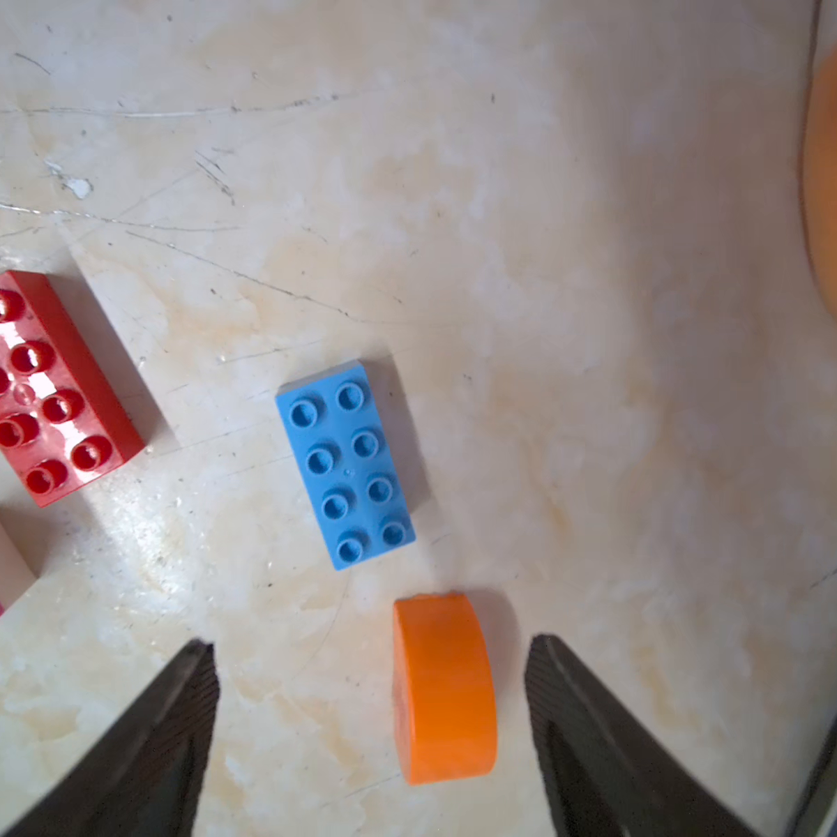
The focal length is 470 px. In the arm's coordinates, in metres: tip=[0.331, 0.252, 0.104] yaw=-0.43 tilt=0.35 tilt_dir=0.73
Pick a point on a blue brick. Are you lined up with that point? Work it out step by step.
Blue brick: at (347, 464)
Spot straight below the gripper: (339, 531)
Error right in the image ~ 0.003 m
Error up in the image ~ 0.023 m
Image right, in the arm's axes = (cos(yaw), sin(yaw)) = (cos(-0.43), sin(-0.43)) = (0.909, -0.417)
Image up, in the arm's axes = (-sin(yaw), cos(yaw)) = (0.417, 0.909)
Move = error right * image right + error up * image up = 0.003 * (0.909, -0.417) + 0.023 * (0.417, 0.909) = (0.012, 0.020) m
Target = tip + move = (0.331, 0.252) + (0.012, 0.020) = (0.343, 0.272) m
Distance to move = sqrt(0.012**2 + 0.020**2) = 0.023 m
Lined up (within 0.02 m)? 0.023 >= 0.02, so no
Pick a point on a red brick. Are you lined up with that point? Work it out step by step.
Red brick: at (30, 387)
Spot straight below the gripper: (339, 531)
Error right in the image ~ -0.098 m
Error up in the image ~ 0.050 m
Image right, in the arm's axes = (cos(yaw), sin(yaw)) = (cos(-0.43), sin(-0.43)) = (0.909, -0.417)
Image up, in the arm's axes = (-sin(yaw), cos(yaw)) = (0.417, 0.909)
Move = error right * image right + error up * image up = -0.098 * (0.909, -0.417) + 0.050 * (0.417, 0.909) = (-0.068, 0.086) m
Target = tip + move = (0.331, 0.252) + (-0.068, 0.086) = (0.263, 0.338) m
Distance to move = sqrt((-0.068)**2 + 0.086**2) = 0.110 m
Lined up (within 0.02 m)? 0.110 >= 0.02, so no
